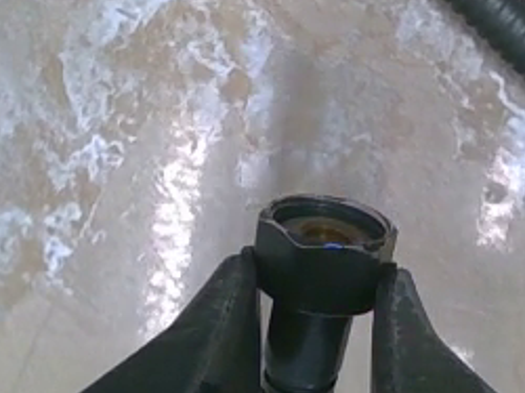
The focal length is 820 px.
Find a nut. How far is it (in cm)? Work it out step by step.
Location: (322, 246)
Endpoints: (254, 245), (391, 265)
Span in pixels = √((391 − 254)² + (265 − 245)²) = 138 px
Real span ≈ 2.3 cm
Depth = focal length × real span ÷ span in pixels = 820 × 2.3 ÷ 138 = 13.7 cm
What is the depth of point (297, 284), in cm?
13.1
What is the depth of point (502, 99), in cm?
20.1
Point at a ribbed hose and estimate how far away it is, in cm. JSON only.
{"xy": [490, 5], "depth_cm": 18.4}
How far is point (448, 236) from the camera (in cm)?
20.9
